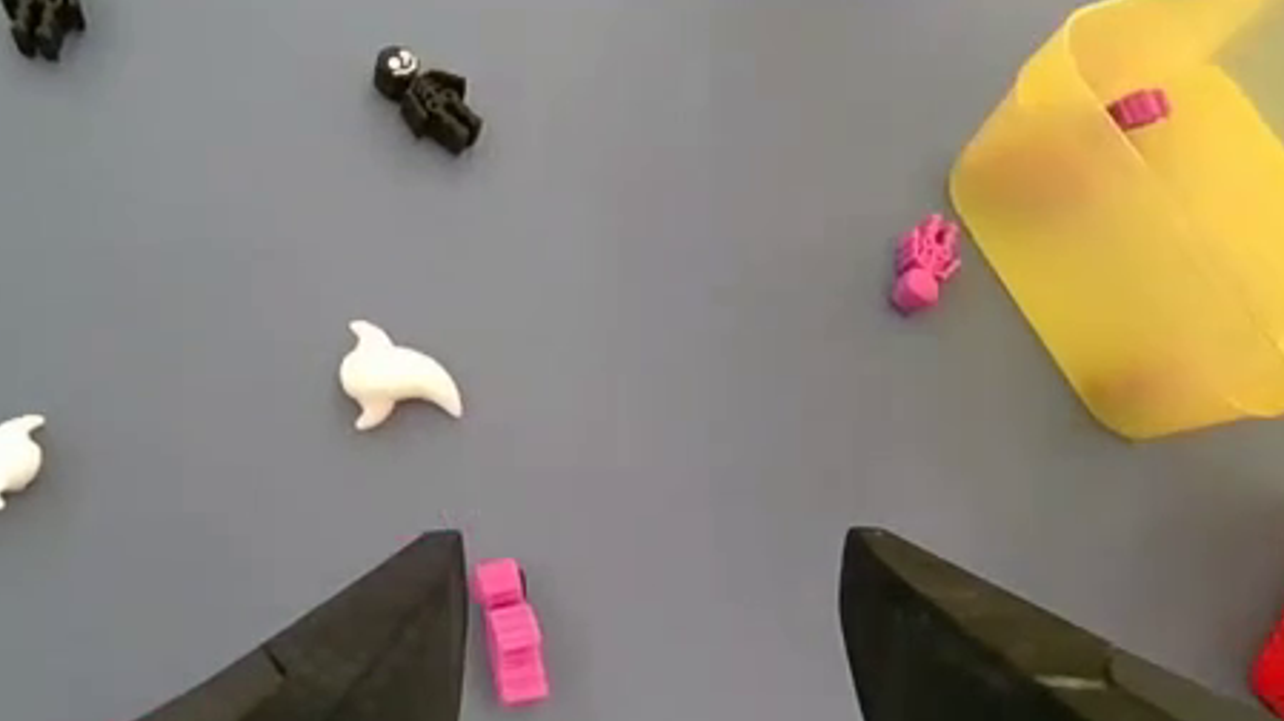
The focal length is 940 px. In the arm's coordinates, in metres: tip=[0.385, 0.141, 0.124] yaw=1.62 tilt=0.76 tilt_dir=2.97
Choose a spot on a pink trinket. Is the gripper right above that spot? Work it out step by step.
Pink trinket: at (510, 628)
Spot straight below the gripper: (513, 693)
Offset right in the picture ≈ -0.002 m
Offset up in the picture ≈ 0.015 m
Picture right, in the arm's axes = (cos(yaw), sin(yaw)) = (cos(1.62), sin(1.62)) = (-0.049, 0.999)
Picture up, in the arm's axes = (-sin(yaw), cos(yaw)) = (-0.999, -0.049)
Move = offset right × picture right + offset up × picture up = -0.002 × (-0.049, 0.999) + 0.015 × (-0.999, -0.049) = (-0.015, -0.003) m
Target = tip + move = (0.385, 0.141) + (-0.015, -0.003) = (0.370, 0.138) m
Length of the move = √((-0.015)² + (-0.003)²) = 0.015 m
Lined up (within 0.02 m)? 0.015 < 0.02, so yes
